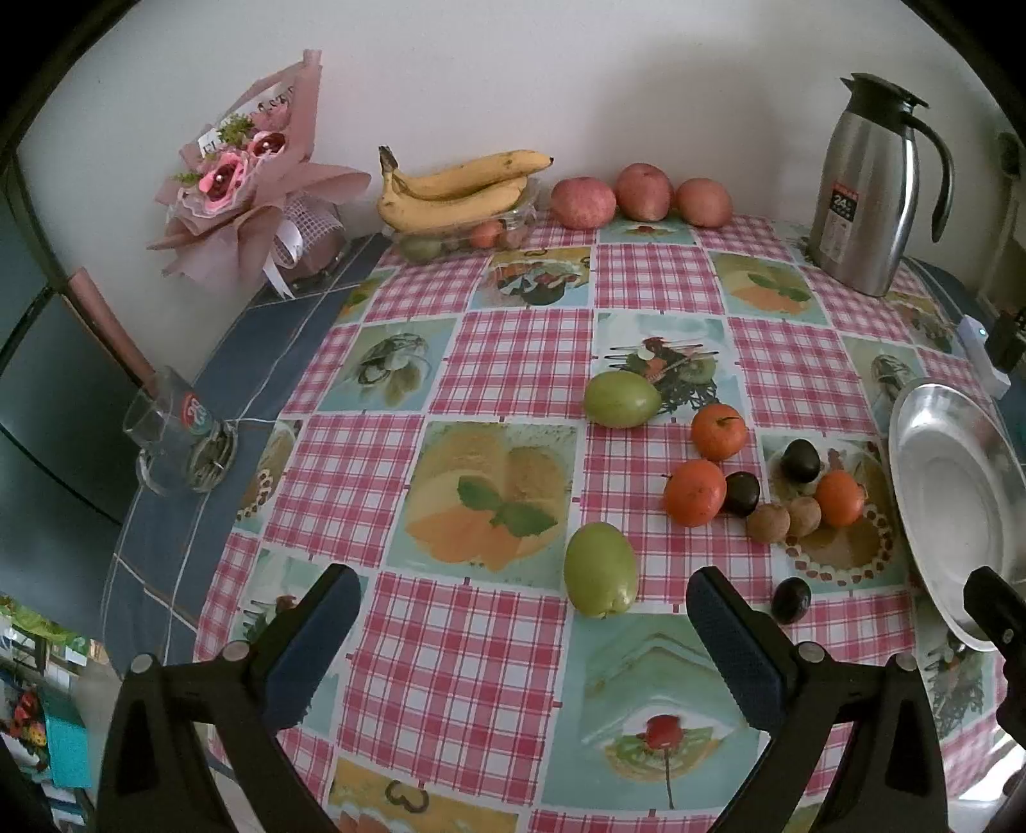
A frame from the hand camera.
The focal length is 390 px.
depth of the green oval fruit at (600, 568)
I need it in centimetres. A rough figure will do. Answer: ~19 centimetres
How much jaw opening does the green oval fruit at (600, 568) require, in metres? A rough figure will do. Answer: ~0.04 metres
